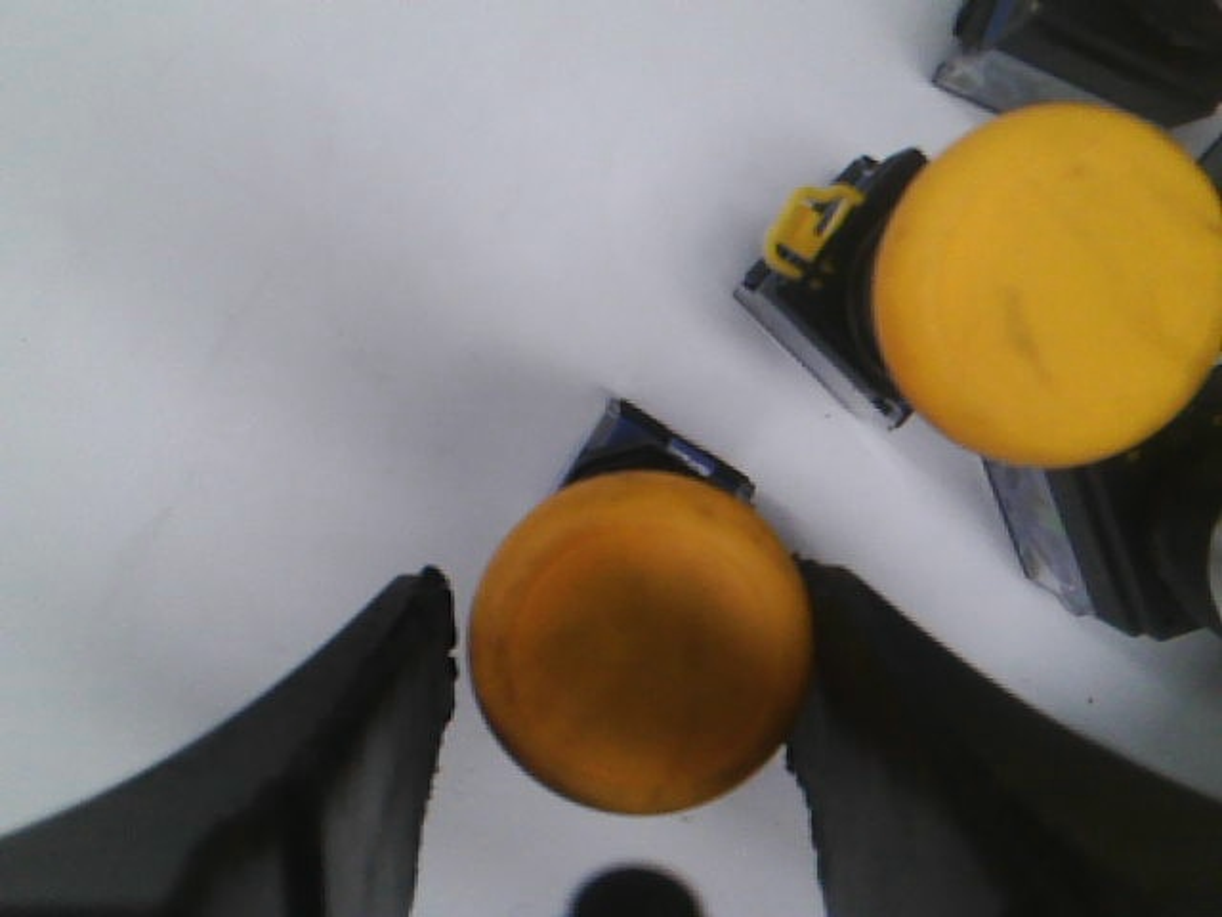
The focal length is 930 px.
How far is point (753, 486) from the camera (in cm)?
17.9
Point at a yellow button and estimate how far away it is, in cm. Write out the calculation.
Pixel: (1051, 258)
Opposite edges: (1047, 106), (1047, 465)
Apparent size = 465 - 106 = 359 px
Real size ~ 4.1 cm
Distance = focal length * real size / apparent size = 930 * 4.1 / 359 = 10.6 cm
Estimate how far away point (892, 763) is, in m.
0.086
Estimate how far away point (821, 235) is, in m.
0.144
